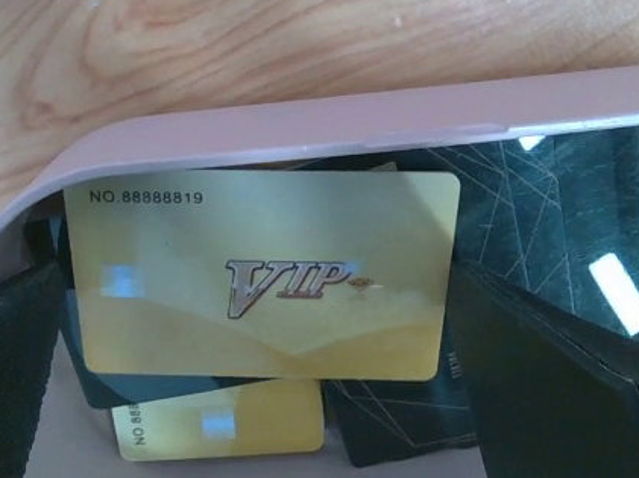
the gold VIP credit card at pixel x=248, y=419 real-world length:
5.4cm
